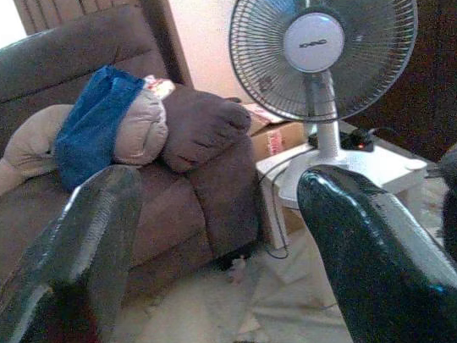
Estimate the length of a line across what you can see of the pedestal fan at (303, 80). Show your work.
Actual size ≈ 30.6 cm
Edges: (239, 80), (394, 80)
Size in the image = 394 - 239 = 155 px
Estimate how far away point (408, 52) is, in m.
0.618
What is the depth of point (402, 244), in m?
0.061
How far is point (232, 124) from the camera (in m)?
0.957
